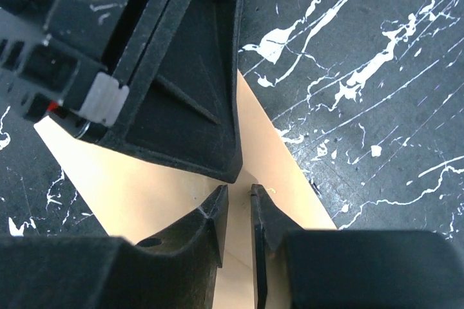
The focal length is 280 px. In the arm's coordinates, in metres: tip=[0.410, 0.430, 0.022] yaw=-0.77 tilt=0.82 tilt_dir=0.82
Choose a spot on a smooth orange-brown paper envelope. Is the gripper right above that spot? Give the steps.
Smooth orange-brown paper envelope: at (140, 194)
Where the gripper would land: (238, 188)
Error right in the image ≈ -0.054 m
Error up in the image ≈ -0.003 m
Image right, in the arm's axes = (cos(yaw), sin(yaw)) = (cos(-0.77), sin(-0.77)) = (0.718, -0.696)
Image up, in the arm's axes = (-sin(yaw), cos(yaw)) = (0.696, 0.718)
Move = error right · image right + error up · image up = -0.054 · (0.718, -0.696) + (-0.003) · (0.696, 0.718) = (-0.041, 0.035) m
Goal = tip + move = (0.410, 0.430) + (-0.041, 0.035) = (0.369, 0.465) m
Length of the move = √((-0.041)² + 0.035²) = 0.054 m
Lined up (within 0.02 m)? 0.054 ≥ 0.02, so no
